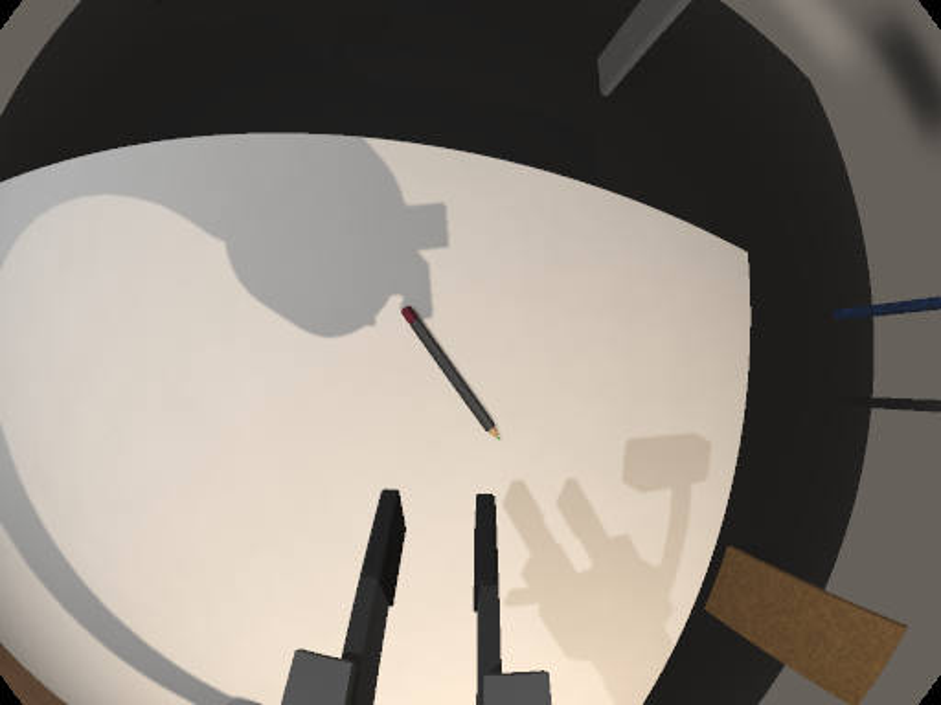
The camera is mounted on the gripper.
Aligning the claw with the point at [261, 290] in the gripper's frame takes 0.142 metres left and 0.048 metres up.
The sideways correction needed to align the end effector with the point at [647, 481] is 0.170 metres right.
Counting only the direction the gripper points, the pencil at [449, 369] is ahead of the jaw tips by 0.125 metres.
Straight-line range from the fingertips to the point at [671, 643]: 0.437 metres.
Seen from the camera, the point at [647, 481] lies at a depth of 0.278 metres.
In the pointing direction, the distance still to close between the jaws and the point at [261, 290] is 0.134 metres.
